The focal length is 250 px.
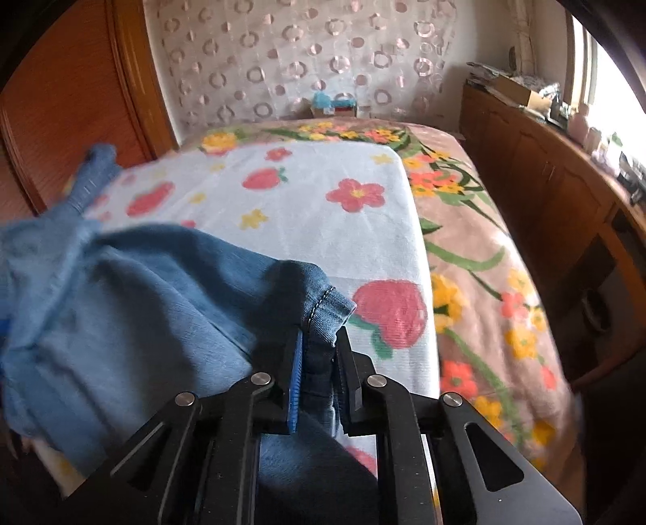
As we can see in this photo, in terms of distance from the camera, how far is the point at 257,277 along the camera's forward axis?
15.0cm

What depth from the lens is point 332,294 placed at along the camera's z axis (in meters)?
0.125

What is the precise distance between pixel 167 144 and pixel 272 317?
7.761ft

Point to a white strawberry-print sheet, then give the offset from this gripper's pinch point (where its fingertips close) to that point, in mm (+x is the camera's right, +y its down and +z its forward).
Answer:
(306, 210), offset (-9, -87, 86)

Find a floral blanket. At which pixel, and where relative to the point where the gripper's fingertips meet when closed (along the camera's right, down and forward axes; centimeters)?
(484, 258), offset (39.2, -5.8, 35.6)

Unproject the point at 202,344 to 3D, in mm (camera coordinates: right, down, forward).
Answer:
(-57, 38, 111)

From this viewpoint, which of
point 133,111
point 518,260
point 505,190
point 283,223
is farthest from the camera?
point 505,190

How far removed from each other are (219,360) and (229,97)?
2.147 meters

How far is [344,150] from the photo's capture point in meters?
0.286

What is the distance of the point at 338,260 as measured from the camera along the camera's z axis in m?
0.175

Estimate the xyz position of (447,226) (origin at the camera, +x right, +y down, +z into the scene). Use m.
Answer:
(0.333, -0.104, 0.561)

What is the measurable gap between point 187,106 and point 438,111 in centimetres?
207.2

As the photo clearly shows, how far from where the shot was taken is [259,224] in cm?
21.0

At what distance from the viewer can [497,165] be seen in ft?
3.735

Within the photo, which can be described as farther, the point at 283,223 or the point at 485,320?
the point at 485,320

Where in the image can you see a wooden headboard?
(68, 101)

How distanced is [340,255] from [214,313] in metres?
0.094

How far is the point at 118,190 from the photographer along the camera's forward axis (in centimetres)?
32.2

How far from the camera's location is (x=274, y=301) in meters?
0.138

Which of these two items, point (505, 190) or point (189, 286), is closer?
point (189, 286)
